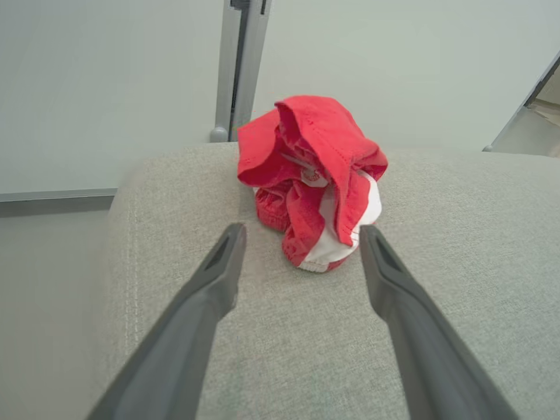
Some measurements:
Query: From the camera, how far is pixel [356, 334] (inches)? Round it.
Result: 8
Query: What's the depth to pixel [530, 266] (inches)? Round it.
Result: 11
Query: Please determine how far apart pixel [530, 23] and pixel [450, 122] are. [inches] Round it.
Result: 12
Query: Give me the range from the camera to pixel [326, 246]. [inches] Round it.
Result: 8
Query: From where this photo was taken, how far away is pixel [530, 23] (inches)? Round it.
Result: 28
